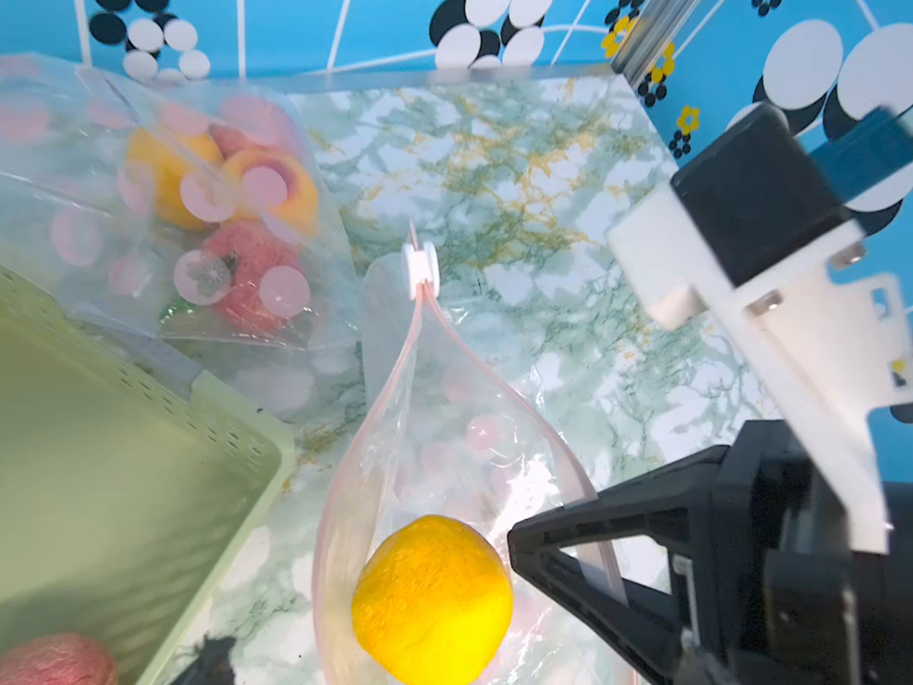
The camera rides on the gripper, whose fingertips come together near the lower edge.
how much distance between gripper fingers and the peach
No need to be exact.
Approximately 9 centimeters

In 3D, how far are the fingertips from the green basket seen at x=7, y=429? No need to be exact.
Approximately 32 centimeters

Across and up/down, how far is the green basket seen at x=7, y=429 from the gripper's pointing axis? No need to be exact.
25 centimeters left and 7 centimeters down

